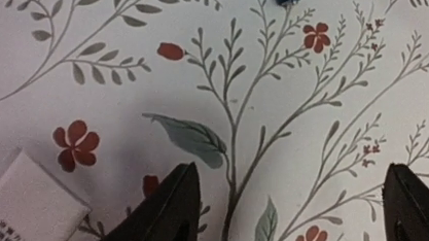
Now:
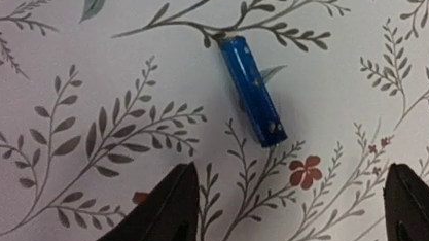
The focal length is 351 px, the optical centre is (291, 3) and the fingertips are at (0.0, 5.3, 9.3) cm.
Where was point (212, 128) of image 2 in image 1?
out of view
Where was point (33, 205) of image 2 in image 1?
[45, 60]
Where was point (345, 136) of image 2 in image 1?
[346, 11]
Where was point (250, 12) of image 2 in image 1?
out of view
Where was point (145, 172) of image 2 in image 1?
[172, 23]
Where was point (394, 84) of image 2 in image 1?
out of view
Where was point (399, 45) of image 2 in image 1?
out of view
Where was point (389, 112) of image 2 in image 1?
out of view
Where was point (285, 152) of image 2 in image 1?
[299, 17]
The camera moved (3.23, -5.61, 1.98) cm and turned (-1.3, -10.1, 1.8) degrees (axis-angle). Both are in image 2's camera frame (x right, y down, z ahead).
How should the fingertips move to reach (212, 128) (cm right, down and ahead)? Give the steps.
Same point in image 1: out of view, so can't triangulate
Depth by eye ≈ 12.3 cm
Right of the camera ≈ -3.0 cm
Down from the camera ≈ 4.7 cm
Offset = (right, down, depth) - fingertips = (-3.0, 4.7, 12.3) - (0.0, 5.3, 9.3) = (-3.0, -0.6, 3.0) cm
Between the fingers? no
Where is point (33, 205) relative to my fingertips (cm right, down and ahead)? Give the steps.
Same point in image 1: (45, 60)
Lens distortion: too large to triangulate
Depth by eye ≈ 9.2 cm
Right of the camera ≈ -9.7 cm
Down from the camera ≈ 7.6 cm
Offset = (right, down, depth) - fingertips = (-9.7, 7.6, 9.2) - (0.0, 5.3, 9.3) = (-9.7, 2.3, -0.1) cm
Between the fingers? no
